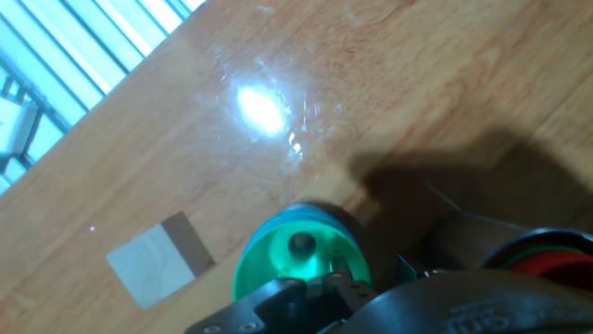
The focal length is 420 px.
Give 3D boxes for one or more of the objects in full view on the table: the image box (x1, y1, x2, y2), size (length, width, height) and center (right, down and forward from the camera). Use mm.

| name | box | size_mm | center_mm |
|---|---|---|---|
| wooden block | [107, 212, 214, 309] | [53, 48, 51] | [-103, 70, 332] |

